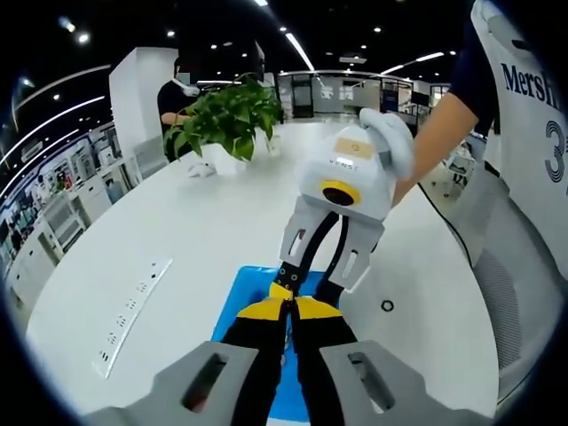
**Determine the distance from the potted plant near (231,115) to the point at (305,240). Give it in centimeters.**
43.5 cm

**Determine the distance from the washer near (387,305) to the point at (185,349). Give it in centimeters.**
27.7 cm

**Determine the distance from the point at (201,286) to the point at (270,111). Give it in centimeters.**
50.3 cm

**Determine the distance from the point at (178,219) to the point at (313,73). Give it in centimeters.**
662.9 cm

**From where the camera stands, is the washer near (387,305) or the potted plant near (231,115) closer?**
the washer

